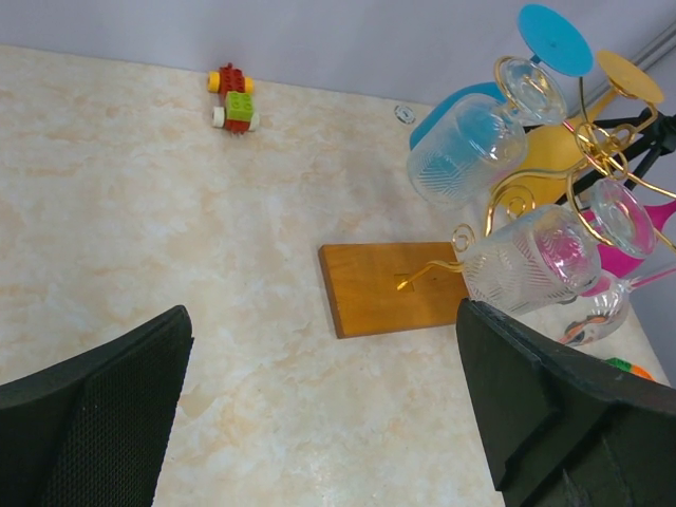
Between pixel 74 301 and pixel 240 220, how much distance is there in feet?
0.683

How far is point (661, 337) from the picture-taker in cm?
84.6

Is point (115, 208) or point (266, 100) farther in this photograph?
point (266, 100)

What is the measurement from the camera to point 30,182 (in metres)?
0.486

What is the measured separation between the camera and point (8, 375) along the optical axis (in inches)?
15.87

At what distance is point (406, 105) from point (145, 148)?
46.4 cm

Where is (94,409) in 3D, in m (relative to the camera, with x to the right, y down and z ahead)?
(-0.046, 0.030, 0.085)

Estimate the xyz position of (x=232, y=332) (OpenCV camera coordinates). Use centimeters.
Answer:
(-11.8, 8.8, 50.8)

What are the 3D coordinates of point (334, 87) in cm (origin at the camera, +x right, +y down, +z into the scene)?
(-0.7, -27.5, 75.3)

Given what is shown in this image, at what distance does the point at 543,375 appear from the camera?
0.092 meters

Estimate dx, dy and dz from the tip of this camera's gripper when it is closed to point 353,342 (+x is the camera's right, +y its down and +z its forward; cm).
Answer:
(2.1, 9.1, 41.5)

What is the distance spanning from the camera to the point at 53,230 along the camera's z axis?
47.4 cm

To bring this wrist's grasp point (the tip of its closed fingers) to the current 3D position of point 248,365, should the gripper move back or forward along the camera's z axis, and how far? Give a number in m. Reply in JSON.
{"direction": "forward", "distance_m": 0.349}

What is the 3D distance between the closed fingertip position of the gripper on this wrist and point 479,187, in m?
0.256

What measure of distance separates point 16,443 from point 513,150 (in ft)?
1.123

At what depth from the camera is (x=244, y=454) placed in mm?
457

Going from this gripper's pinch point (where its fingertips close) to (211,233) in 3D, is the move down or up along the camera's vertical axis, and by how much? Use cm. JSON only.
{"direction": "up", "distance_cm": 4.3}

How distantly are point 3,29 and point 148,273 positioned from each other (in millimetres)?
349

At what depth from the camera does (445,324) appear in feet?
2.055

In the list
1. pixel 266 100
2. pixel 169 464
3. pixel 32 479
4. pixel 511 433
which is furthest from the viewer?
pixel 266 100

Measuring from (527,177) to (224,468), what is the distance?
409 millimetres

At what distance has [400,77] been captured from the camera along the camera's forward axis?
2.535ft

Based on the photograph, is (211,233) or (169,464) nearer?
(169,464)

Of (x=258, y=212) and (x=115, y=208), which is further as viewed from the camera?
(x=258, y=212)

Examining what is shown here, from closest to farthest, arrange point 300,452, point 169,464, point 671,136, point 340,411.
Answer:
point 169,464 → point 300,452 → point 340,411 → point 671,136

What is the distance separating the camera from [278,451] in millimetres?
472

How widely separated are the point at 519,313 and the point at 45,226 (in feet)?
1.543
